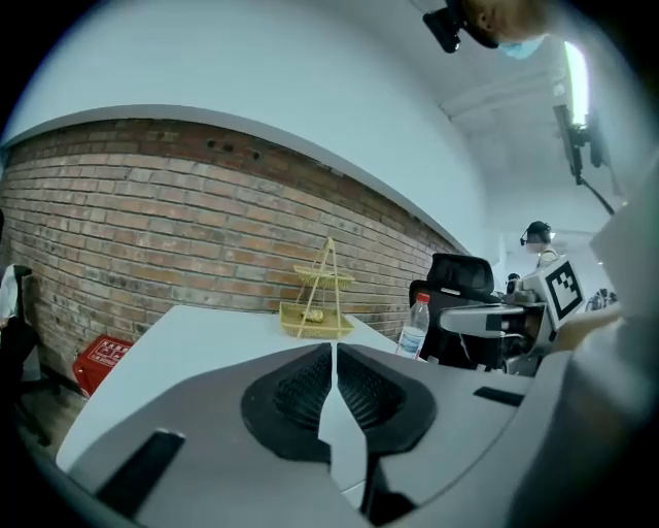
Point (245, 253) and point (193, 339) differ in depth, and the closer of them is point (193, 339).
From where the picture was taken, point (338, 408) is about 23 centimetres away.
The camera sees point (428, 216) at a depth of 89 centimetres.
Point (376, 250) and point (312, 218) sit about 41 centimetres from each other.
